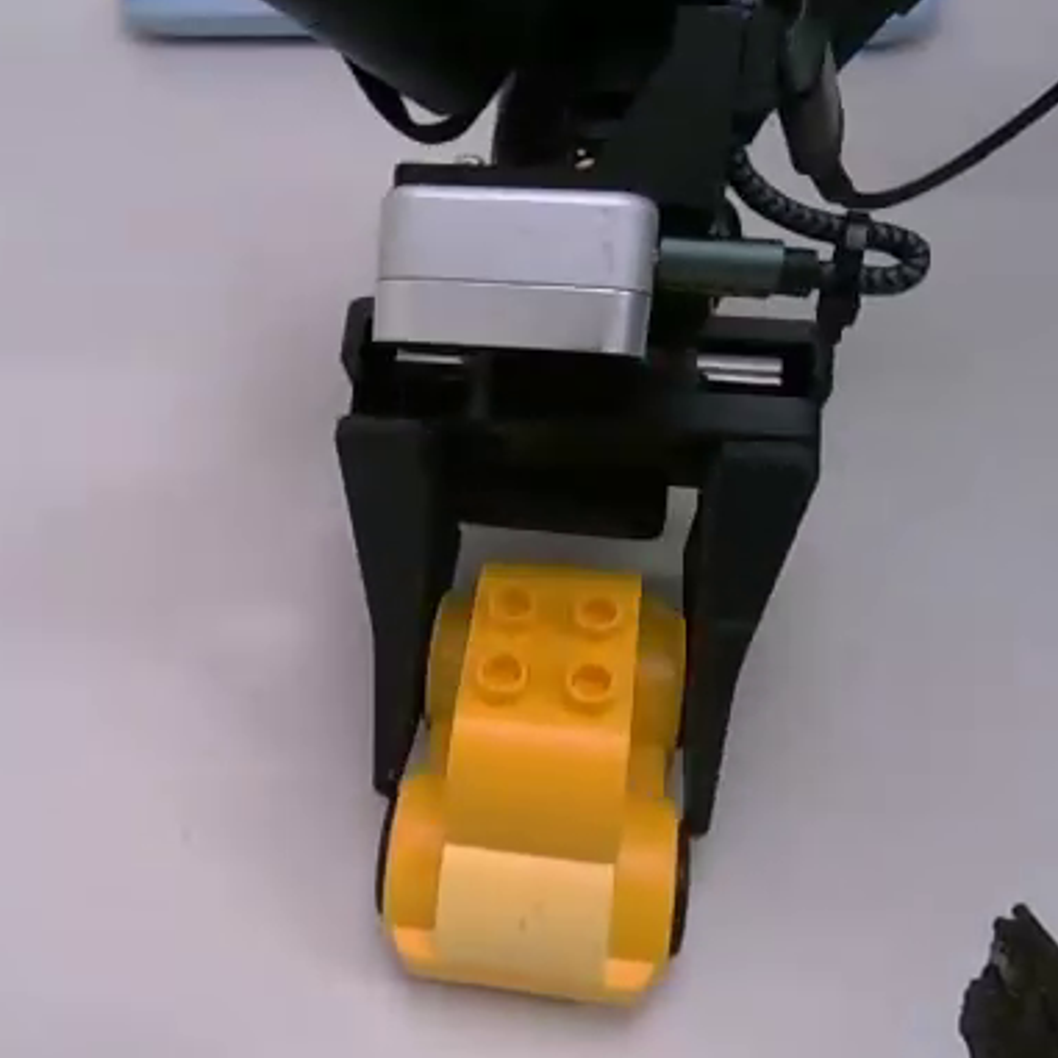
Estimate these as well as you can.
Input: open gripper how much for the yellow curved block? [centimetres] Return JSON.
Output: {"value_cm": 4.9}
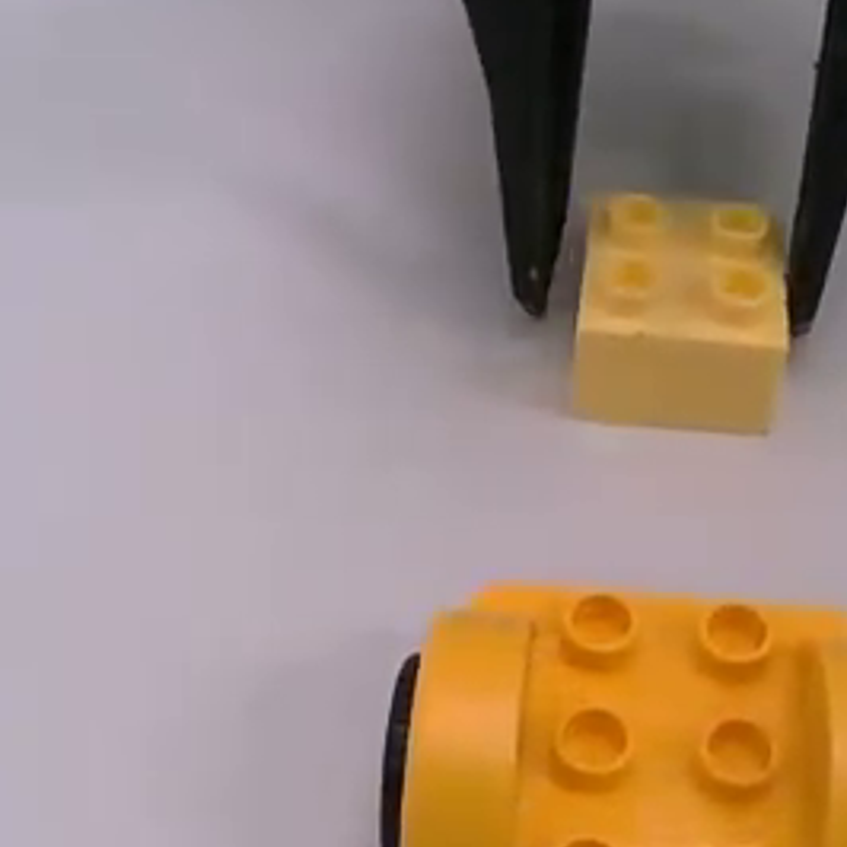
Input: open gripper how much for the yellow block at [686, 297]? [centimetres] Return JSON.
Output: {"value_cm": 3.2}
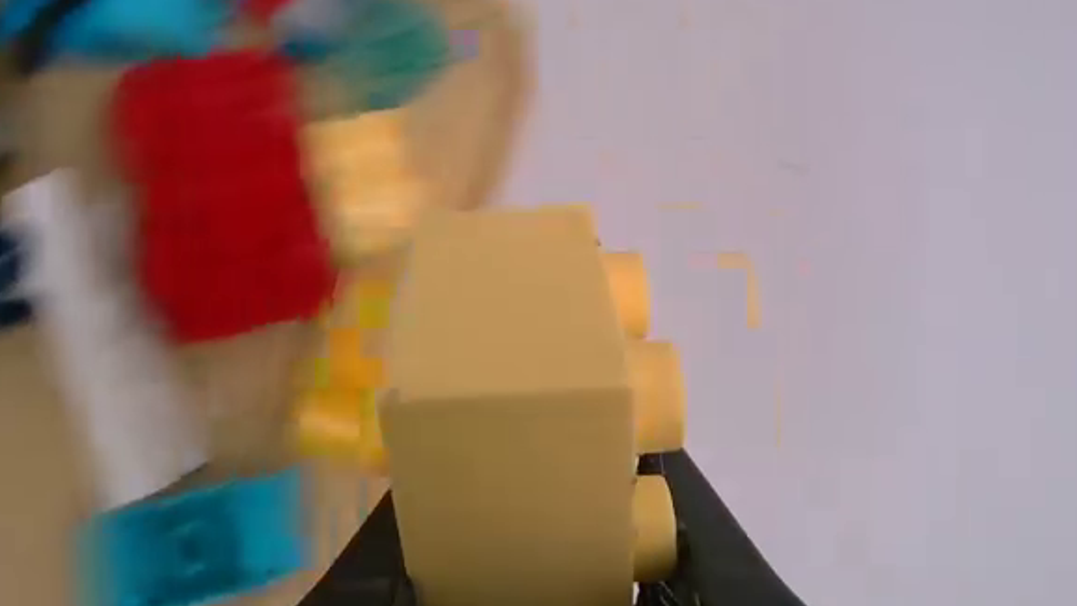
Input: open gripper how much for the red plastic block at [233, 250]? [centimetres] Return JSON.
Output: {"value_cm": 5.2}
